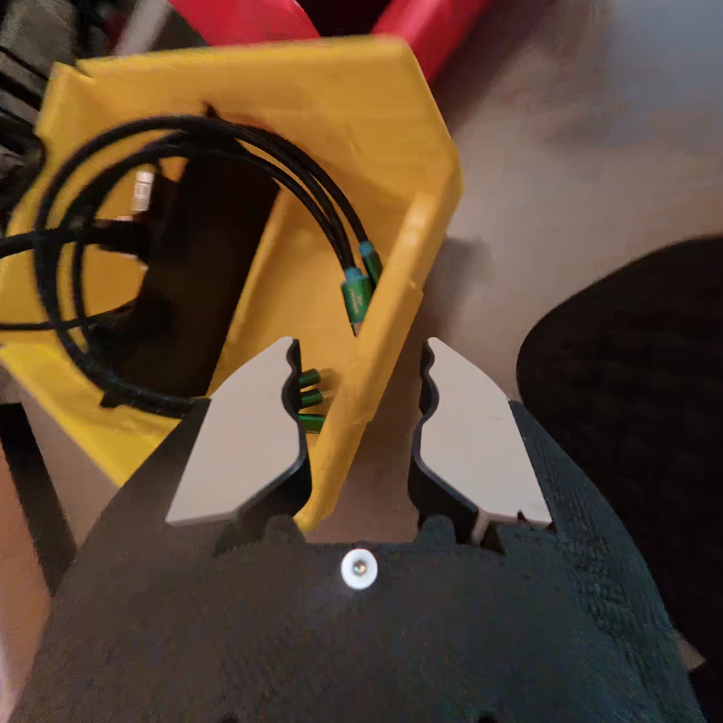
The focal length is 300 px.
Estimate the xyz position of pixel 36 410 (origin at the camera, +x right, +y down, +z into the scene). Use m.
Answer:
(-0.418, 0.063, 0.390)

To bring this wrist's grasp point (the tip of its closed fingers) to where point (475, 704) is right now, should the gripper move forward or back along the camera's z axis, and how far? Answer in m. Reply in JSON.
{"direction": "back", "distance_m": 0.107}

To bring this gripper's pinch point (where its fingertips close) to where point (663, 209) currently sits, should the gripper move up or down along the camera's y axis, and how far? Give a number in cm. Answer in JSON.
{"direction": "up", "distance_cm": 6.7}

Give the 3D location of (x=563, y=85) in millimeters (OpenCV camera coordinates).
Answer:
(118, -161, 177)

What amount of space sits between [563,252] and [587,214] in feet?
0.075

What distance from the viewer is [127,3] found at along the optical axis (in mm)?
1794

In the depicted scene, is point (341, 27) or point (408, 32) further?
point (341, 27)

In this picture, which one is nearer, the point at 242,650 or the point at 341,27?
the point at 242,650

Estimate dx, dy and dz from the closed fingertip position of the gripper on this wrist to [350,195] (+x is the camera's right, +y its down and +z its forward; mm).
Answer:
(-8, -106, 67)

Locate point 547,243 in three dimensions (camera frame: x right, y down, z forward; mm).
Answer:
(106, -67, 172)

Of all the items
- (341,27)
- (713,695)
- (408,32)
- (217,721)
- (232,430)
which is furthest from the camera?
(341,27)

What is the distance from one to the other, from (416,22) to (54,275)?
24.1cm

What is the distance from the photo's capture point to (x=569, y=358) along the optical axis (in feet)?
0.480

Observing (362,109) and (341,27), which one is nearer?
(362,109)

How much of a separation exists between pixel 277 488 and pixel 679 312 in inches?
6.93

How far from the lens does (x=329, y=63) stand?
4.72 inches

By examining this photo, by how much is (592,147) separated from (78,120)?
0.347 metres

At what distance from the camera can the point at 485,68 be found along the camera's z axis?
19.6 centimetres

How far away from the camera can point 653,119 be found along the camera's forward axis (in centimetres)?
15.8

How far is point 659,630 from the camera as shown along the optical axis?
47mm

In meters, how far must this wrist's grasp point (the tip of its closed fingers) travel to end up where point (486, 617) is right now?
0.112

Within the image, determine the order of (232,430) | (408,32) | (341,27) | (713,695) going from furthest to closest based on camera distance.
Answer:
(341,27)
(408,32)
(713,695)
(232,430)

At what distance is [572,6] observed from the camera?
0.179 m

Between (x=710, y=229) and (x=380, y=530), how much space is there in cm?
23.7

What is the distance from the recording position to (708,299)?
0.419 ft

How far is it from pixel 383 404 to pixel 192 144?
0.193 meters

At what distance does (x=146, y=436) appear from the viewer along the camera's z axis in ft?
0.586
